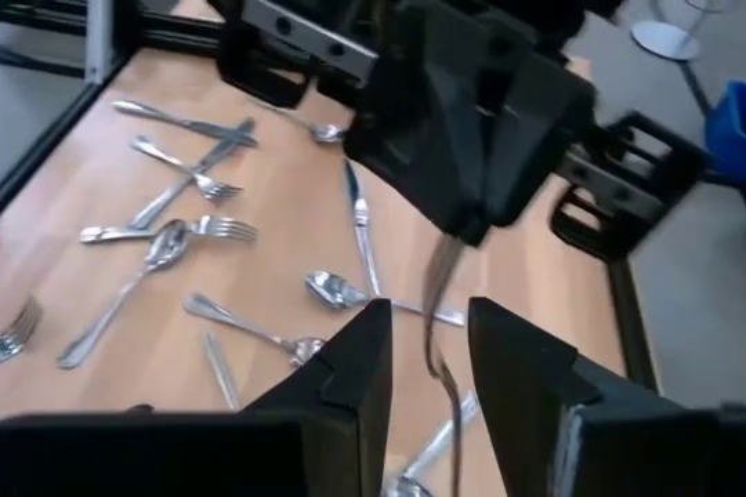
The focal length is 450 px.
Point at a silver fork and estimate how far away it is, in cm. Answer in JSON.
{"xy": [213, 227], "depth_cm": 51.1}
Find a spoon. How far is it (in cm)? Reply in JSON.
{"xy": [167, 249], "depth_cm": 48.7}
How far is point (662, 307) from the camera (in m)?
1.582
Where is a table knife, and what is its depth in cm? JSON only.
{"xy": [142, 220], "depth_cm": 51.8}
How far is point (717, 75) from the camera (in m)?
2.623
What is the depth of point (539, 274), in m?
0.538
